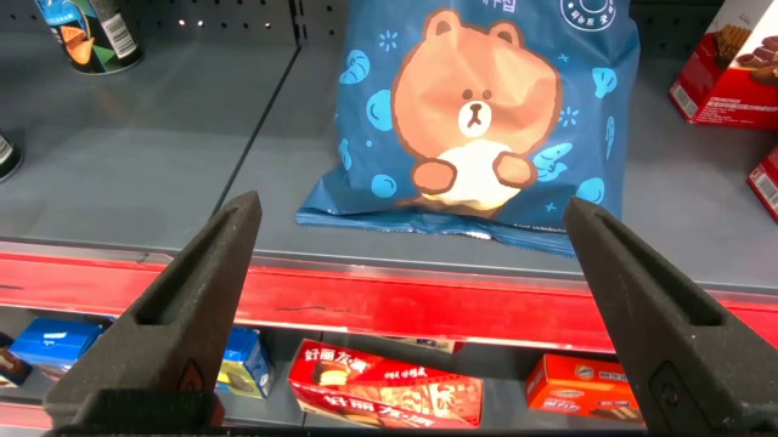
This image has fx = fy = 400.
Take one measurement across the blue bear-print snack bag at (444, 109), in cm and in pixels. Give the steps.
Real span ≈ 14.1 cm
Edges: (339, 97), (625, 131)
Span in pixels = √((625 − 339)² + (131 − 97)²) = 288 px
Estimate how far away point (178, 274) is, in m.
0.09
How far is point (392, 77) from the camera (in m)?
0.18
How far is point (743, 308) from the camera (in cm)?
20.2
